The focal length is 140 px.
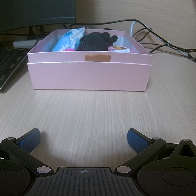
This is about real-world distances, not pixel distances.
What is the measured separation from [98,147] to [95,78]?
10.5 centimetres

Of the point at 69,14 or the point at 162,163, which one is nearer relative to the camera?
the point at 162,163

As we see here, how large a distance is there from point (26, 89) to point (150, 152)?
0.211m

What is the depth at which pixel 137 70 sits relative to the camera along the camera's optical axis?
0.194m

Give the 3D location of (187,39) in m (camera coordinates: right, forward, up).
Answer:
(0.362, 0.404, 0.226)

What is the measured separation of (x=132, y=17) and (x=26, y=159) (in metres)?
0.477

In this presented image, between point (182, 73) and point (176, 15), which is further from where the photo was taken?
point (176, 15)

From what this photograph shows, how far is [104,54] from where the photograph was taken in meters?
0.180

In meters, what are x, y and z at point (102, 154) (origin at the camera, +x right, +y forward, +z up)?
(0.005, 0.133, -0.059)

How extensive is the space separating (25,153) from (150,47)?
1.615ft

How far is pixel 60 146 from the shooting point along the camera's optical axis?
135 millimetres

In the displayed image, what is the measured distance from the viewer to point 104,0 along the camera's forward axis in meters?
0.358

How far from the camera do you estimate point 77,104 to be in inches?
7.50

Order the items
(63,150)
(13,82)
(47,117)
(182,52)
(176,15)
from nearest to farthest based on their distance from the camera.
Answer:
(63,150) → (47,117) → (13,82) → (176,15) → (182,52)

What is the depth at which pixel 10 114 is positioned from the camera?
0.534ft

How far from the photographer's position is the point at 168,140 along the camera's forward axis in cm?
14.8

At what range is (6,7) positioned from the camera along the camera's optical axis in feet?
0.800

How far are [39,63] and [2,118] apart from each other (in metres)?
0.097

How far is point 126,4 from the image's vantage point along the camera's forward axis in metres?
0.363

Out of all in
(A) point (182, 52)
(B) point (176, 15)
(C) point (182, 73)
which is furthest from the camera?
(A) point (182, 52)

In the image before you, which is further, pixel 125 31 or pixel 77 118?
pixel 125 31

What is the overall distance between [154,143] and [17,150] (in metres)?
0.093

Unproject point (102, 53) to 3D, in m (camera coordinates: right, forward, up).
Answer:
(0.007, 0.179, 0.062)
